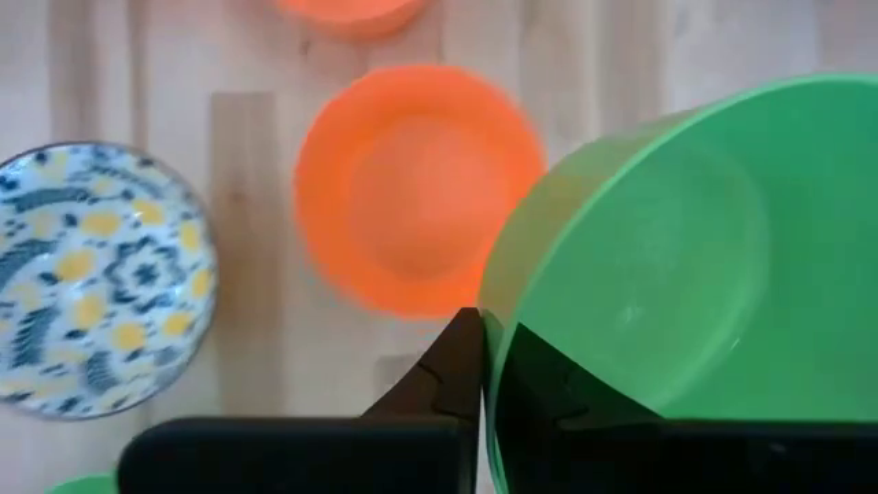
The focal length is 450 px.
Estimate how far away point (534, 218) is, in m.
0.10
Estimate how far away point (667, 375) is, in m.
0.14
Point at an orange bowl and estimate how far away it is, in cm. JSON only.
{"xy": [419, 169], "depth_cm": 24.8}
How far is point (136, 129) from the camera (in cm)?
24.7
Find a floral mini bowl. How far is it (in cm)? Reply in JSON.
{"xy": [107, 255], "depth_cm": 23.5}
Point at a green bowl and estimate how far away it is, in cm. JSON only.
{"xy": [683, 260], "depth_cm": 13.5}
